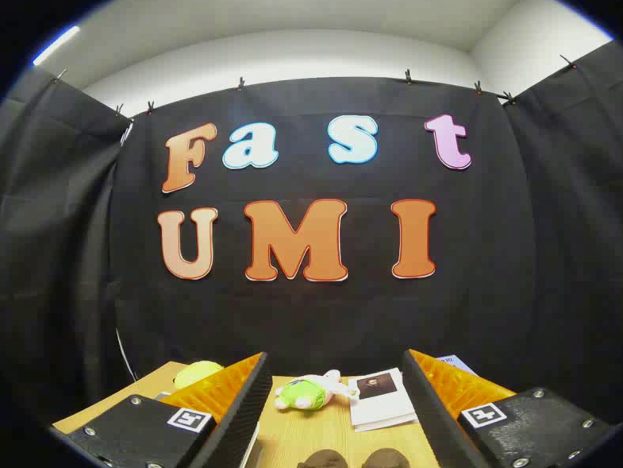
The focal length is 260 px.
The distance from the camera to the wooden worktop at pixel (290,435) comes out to 415 mm.
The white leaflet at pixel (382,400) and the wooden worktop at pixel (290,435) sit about 244 mm from each other.
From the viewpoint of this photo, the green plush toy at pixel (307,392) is 498 mm away.
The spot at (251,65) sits 1064 mm from the camera.
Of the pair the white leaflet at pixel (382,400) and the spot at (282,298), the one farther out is the spot at (282,298).
